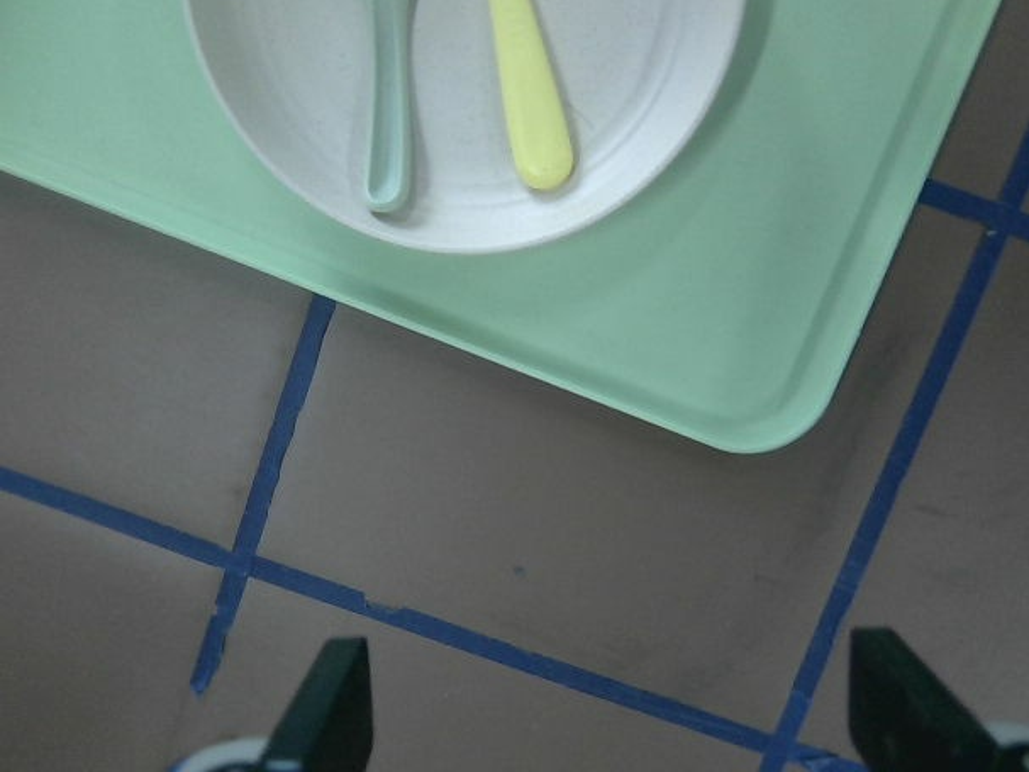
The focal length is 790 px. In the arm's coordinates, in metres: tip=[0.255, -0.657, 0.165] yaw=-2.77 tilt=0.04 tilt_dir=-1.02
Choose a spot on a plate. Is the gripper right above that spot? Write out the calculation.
Plate: pixel (641, 29)
Where the gripper would land: (581, 482)
Gap right in the picture ≈ 0.026 m
Gap up in the picture ≈ 0.176 m
Picture right, in the arm's axes = (cos(yaw), sin(yaw)) = (cos(-2.77), sin(-2.77)) = (-0.932, -0.363)
Picture up, in the arm's axes = (-sin(yaw), cos(yaw)) = (0.363, -0.932)
Move = gap right × picture right + gap up × picture up = 0.026 × (-0.932, -0.363) + 0.176 × (0.363, -0.932) = (0.040, -0.173) m
Target = tip + move = (0.255, -0.657) + (0.040, -0.173) = (0.295, -0.830) m
Distance to move = √(0.040² + (-0.173)²) = 0.178 m
Lined up (within 0.02 m)? 0.178 ≥ 0.02, so no
